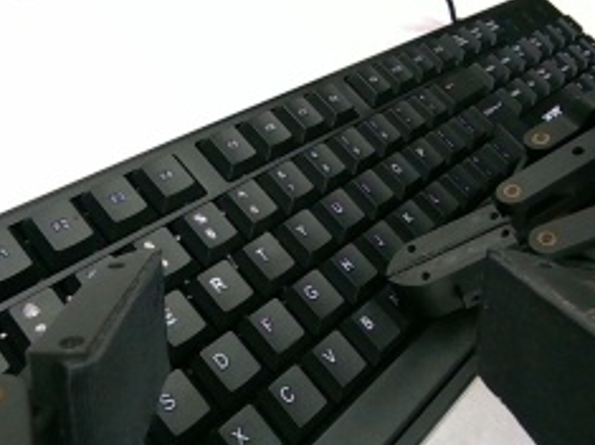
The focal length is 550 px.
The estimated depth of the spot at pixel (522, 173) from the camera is 18.8 centimeters.
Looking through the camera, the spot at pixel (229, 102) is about 24.2 centimeters away.
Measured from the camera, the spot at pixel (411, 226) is 20.7 centimeters away.
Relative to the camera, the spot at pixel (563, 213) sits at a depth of 18.6 centimeters.
